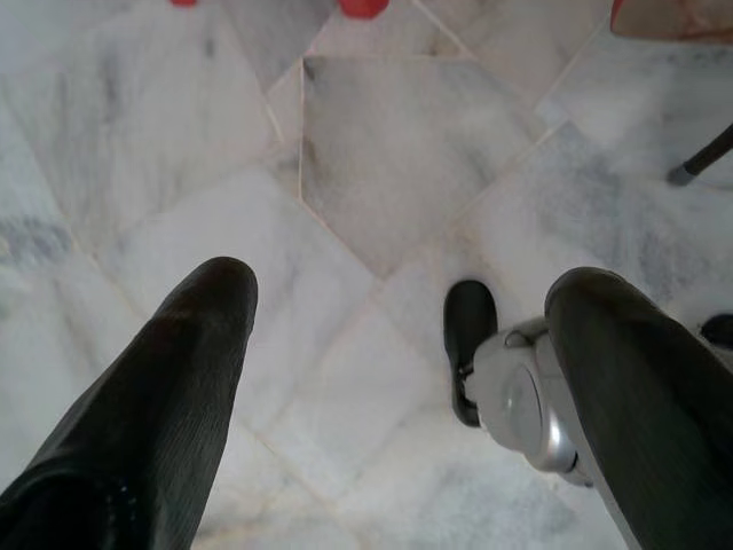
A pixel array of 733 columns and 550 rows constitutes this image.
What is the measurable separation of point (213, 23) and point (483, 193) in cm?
46.7

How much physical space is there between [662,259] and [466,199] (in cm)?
26.8

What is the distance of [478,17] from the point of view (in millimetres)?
639

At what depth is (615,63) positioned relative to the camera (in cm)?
61.8

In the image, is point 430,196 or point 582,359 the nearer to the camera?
point 582,359

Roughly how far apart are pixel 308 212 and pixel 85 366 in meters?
0.418

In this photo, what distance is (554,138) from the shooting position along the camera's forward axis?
62.6 cm

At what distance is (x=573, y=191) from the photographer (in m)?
0.622

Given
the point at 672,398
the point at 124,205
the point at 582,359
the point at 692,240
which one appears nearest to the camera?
the point at 672,398

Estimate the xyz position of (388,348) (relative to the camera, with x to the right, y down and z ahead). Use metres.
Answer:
(0.028, 0.105, 0.645)

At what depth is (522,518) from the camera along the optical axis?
2.037ft

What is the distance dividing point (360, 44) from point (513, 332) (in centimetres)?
49.8

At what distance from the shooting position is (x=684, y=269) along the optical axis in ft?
1.985

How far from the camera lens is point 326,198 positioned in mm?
659

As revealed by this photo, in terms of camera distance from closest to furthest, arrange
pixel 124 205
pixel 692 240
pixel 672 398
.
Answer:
pixel 672 398
pixel 692 240
pixel 124 205

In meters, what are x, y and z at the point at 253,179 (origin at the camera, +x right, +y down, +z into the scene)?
(-0.167, -0.135, 0.673)

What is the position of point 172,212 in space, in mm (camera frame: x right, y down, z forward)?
(-291, -89, 689)

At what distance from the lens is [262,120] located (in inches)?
26.44

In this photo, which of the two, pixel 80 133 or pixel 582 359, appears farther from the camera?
pixel 80 133

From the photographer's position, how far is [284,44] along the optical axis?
2.192ft

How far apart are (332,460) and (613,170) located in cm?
55.2

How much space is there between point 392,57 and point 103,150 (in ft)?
1.494

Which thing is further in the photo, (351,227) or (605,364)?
(351,227)
